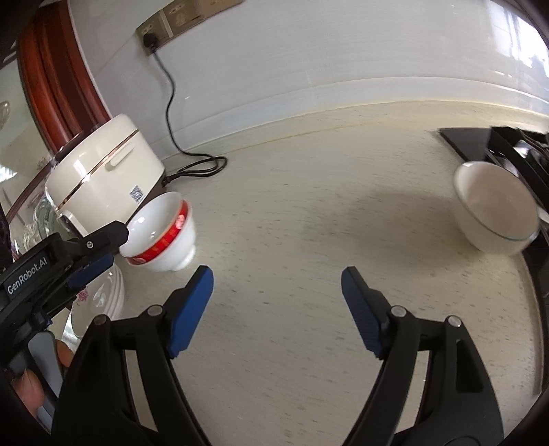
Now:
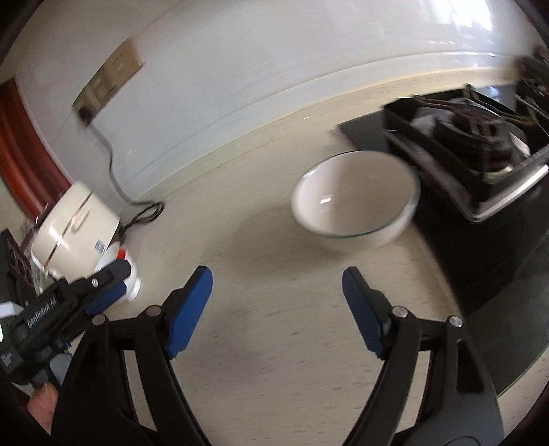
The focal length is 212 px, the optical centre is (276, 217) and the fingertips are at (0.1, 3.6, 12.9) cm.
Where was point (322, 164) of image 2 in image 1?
[467, 167]
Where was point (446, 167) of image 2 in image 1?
[545, 206]
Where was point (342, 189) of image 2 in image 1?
[475, 194]
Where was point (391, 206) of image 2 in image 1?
[516, 226]
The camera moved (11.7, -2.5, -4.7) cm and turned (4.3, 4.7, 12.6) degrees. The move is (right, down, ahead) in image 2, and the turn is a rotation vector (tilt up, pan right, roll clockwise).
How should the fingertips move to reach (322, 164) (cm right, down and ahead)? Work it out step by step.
Match in image 1: (467, 167)
Lens distortion: too large to triangulate
Depth by eye ≈ 20.6 cm
Right of the camera ≈ 4.6 cm
Down from the camera ≈ -5.3 cm
Offset = (right, down, depth) - fingertips = (4.6, -5.3, 20.6) - (0.1, 3.6, 12.9) = (4.5, -8.9, 7.7) cm
Would closing now pinch that exact spot? no
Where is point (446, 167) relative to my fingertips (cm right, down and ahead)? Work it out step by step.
Match in image 1: (545, 206)
Lens distortion: too large to triangulate
Depth by eye ≈ 15.3 cm
Right of the camera ≈ 16.7 cm
Down from the camera ≈ -4.8 cm
Offset = (right, down, depth) - fingertips = (16.7, -4.8, 15.3) - (0.1, 3.6, 12.9) = (16.6, -8.4, 2.4) cm
Would closing now pinch that exact spot? no
